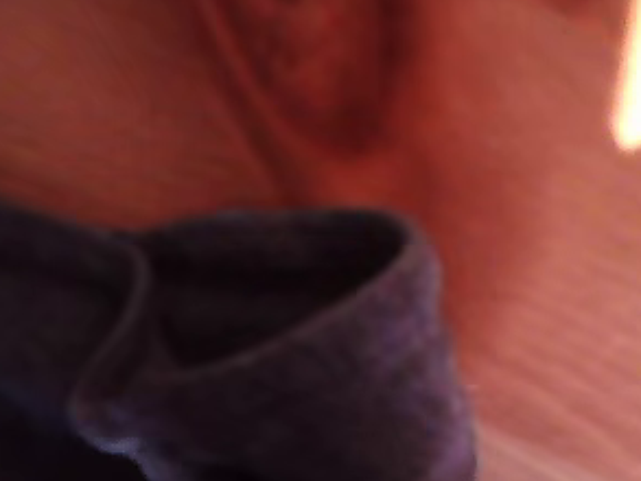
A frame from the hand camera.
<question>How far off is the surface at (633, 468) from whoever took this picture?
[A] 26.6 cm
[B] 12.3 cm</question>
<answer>B</answer>
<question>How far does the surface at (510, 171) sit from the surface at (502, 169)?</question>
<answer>0.1 cm</answer>
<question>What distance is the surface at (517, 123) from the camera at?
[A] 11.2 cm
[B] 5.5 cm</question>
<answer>A</answer>
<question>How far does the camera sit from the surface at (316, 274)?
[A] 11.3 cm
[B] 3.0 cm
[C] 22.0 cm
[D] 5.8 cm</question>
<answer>A</answer>
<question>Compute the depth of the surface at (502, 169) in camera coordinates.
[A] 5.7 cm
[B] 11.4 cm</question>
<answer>B</answer>
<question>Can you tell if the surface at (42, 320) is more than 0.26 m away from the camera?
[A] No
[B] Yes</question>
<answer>A</answer>
